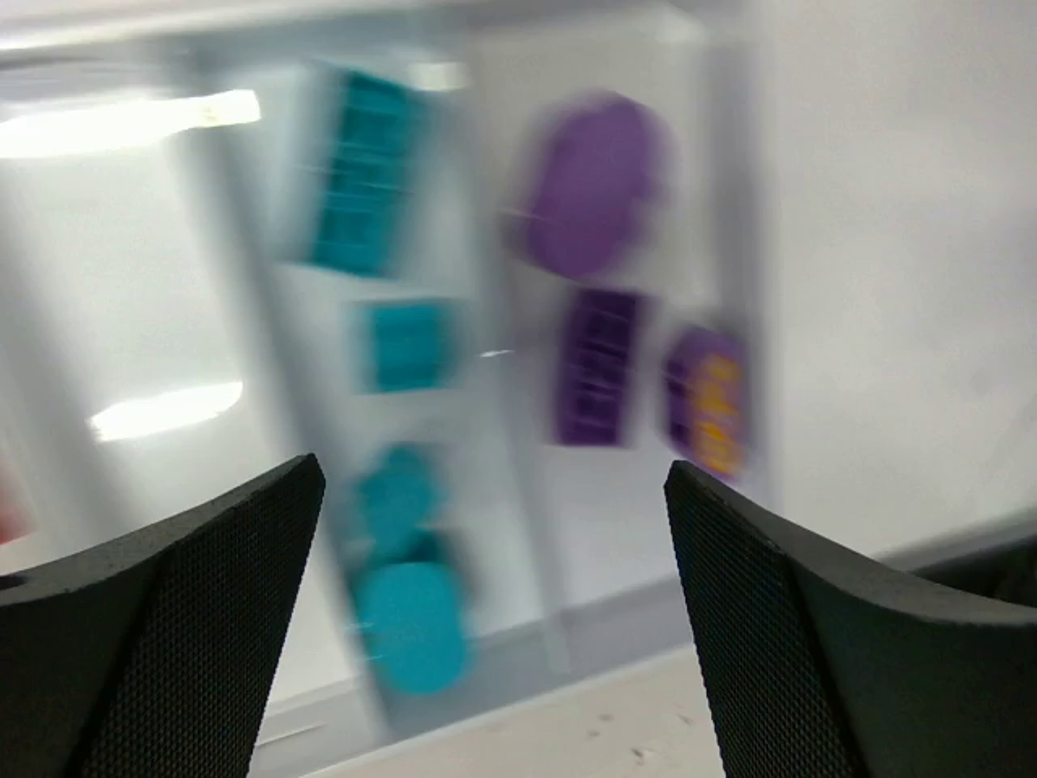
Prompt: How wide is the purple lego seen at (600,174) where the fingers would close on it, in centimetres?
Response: Approximately 3.7 cm.

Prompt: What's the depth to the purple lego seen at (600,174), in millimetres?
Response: Depth: 216 mm.

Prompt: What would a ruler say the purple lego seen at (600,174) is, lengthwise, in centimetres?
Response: Around 6.2 cm long.

